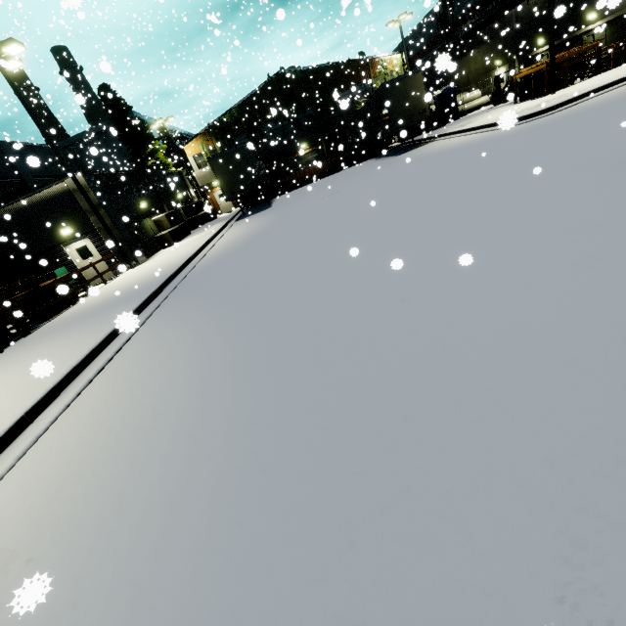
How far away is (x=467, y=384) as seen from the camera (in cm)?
250

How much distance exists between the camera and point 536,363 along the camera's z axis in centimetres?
245

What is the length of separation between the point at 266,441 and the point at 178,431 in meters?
1.18

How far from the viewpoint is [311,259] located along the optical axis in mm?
7160

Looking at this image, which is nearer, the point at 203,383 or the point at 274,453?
the point at 274,453

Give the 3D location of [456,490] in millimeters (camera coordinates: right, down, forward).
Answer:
(854, 1058, 1865)

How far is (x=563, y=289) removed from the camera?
10.1 feet

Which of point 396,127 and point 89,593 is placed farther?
point 396,127

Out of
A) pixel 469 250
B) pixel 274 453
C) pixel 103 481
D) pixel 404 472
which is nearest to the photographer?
pixel 404 472

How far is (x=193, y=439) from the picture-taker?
3.13 meters

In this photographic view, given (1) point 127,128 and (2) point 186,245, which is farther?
(1) point 127,128

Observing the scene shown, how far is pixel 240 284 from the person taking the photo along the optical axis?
754cm

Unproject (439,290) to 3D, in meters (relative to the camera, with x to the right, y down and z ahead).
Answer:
(1.58, -0.27, 3.90)

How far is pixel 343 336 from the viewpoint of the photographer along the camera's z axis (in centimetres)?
379

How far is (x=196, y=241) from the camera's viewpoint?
694 inches

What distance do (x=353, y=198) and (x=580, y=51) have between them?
53.6 ft

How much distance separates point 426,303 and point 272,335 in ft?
7.00

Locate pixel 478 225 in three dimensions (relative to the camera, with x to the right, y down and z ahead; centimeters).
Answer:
(282, -149, 532)

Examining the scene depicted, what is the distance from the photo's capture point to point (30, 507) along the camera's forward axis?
3.13m

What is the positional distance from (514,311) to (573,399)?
1.15m

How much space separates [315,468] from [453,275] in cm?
304

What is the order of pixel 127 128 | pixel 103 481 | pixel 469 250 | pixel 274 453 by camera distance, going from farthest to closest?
1. pixel 127 128
2. pixel 469 250
3. pixel 103 481
4. pixel 274 453

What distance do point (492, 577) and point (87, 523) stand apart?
3057 mm
